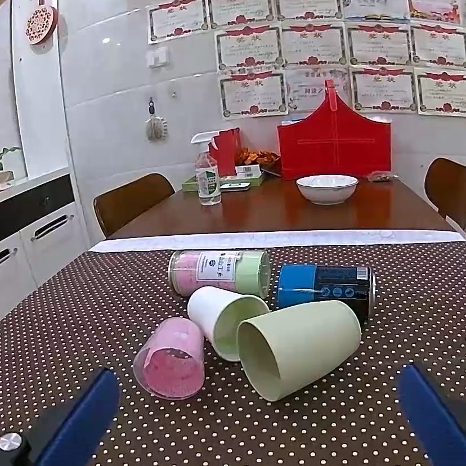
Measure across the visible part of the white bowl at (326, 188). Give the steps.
Actual span ≈ 14.8 cm
Edge pixels: (300, 191), (355, 188)
Apparent span = √((355 - 300)² + (191 - 188)²) = 55 px
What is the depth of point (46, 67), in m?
1.307
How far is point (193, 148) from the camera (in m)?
1.445
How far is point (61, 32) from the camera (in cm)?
124.1
